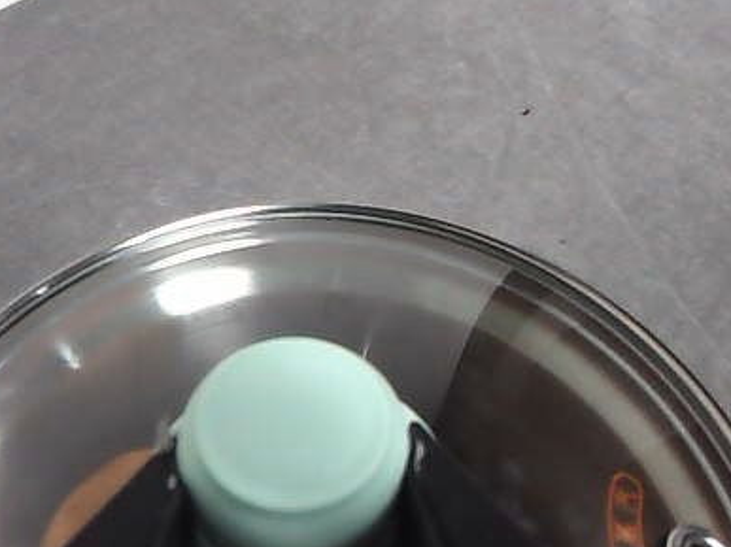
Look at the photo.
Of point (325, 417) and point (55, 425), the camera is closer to point (325, 417).
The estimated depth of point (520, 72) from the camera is 468 mm.
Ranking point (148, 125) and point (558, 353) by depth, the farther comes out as point (148, 125).
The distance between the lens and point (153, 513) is 95 mm.
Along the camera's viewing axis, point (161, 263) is 191 mm out.
